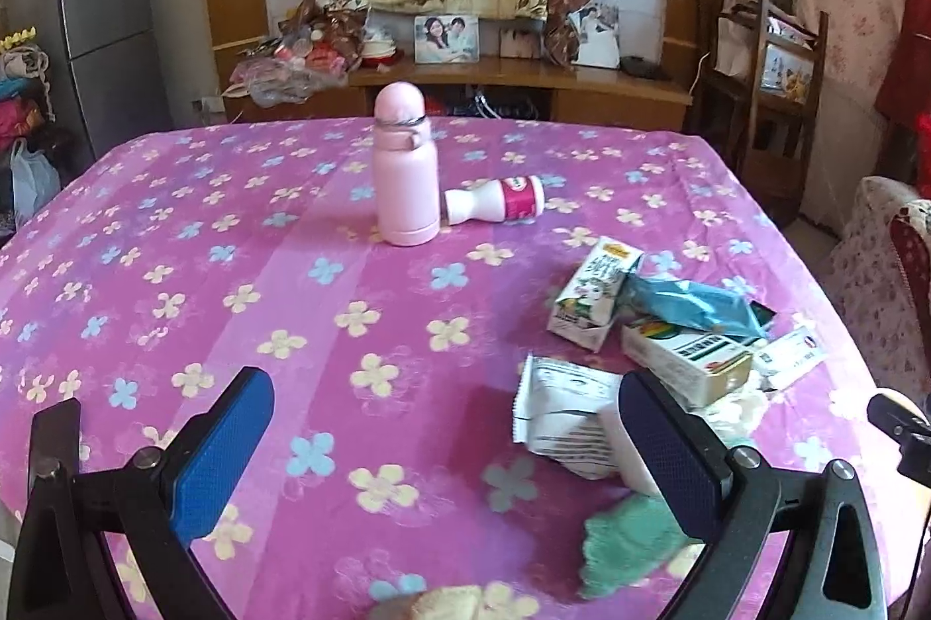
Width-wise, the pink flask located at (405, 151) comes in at 6.5cm.
